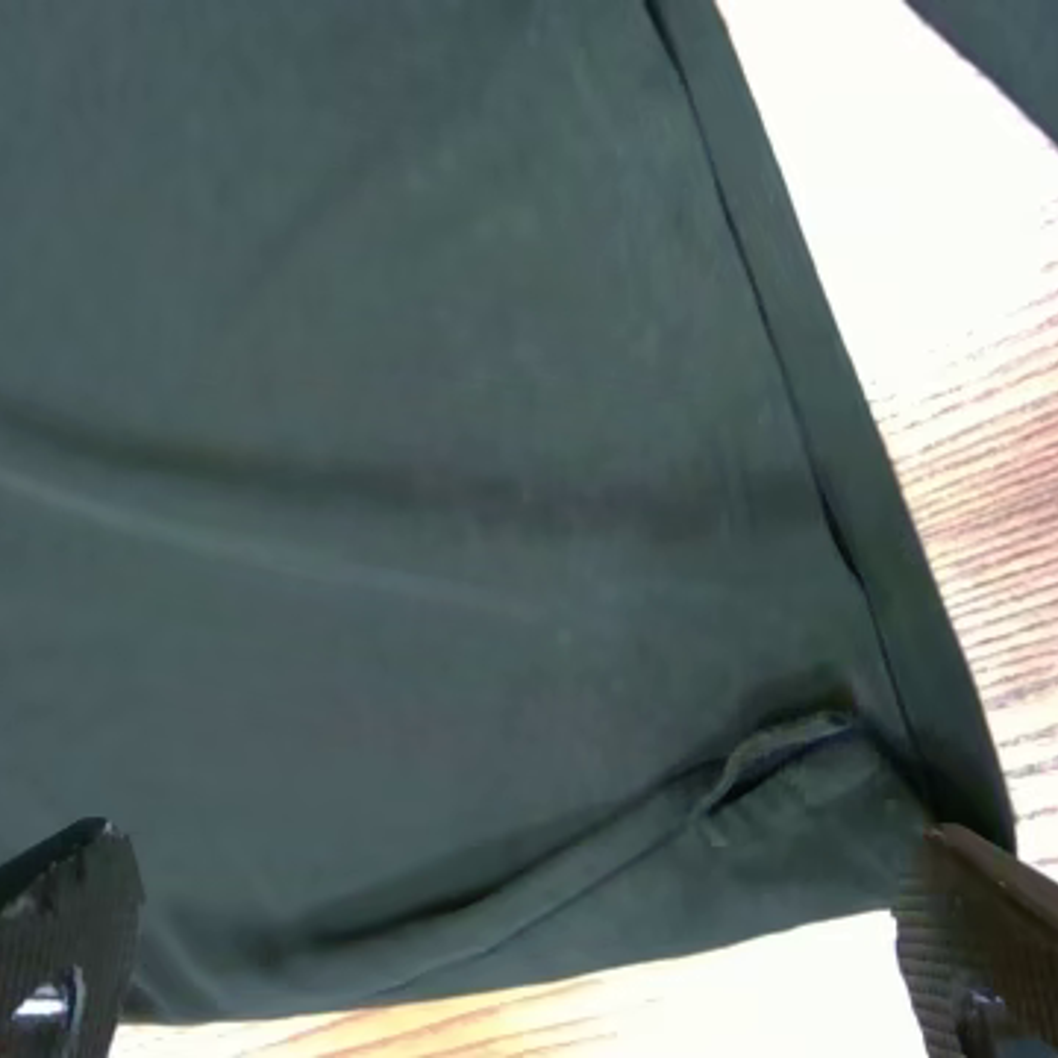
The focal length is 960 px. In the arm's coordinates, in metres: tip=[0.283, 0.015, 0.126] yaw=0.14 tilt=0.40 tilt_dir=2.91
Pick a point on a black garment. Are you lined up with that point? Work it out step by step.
Black garment: at (239, 480)
Spot straight below the gripper: (740, 525)
Error right in the image ≈ -0.140 m
Error up in the image ≈ -0.005 m (measured parallel to the ground, though from here the point appears above the landing spot)
Image right, in the arm's axes = (cos(yaw), sin(yaw)) = (cos(0.14), sin(0.14)) = (0.990, 0.140)
Image up, in the arm's axes = (-sin(yaw), cos(yaw)) = (-0.140, 0.990)
Move = error right × image right + error up × image up = -0.140 × (0.990, 0.140) + (-0.005) × (-0.140, 0.990) = (-0.138, -0.025) m
Target = tip + move = (0.283, 0.015) + (-0.138, -0.025) = (0.145, -0.010) m
Distance to move = √((-0.138)² + (-0.025)²) = 0.140 m
Lined up (within 0.02 m)? 0.140 ≥ 0.02, so no
